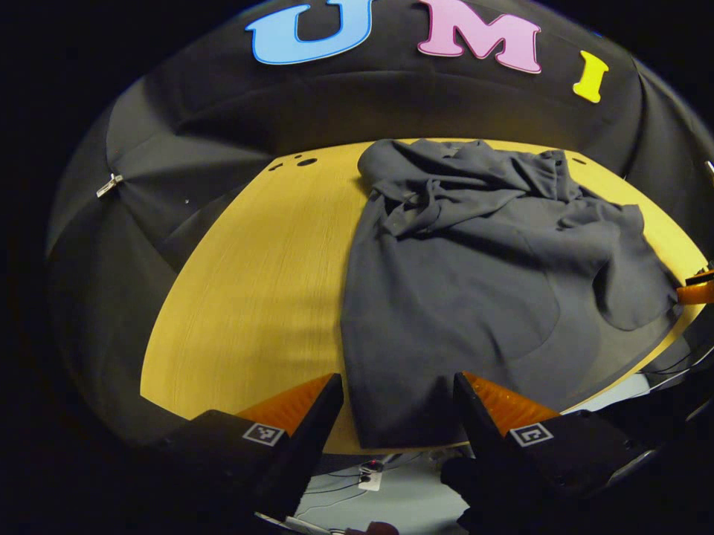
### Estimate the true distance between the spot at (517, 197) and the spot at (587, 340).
9.7 inches

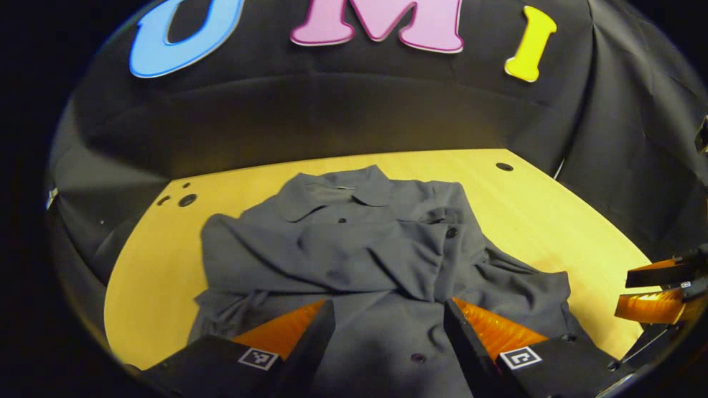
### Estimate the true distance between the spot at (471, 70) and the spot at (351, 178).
16.0 inches

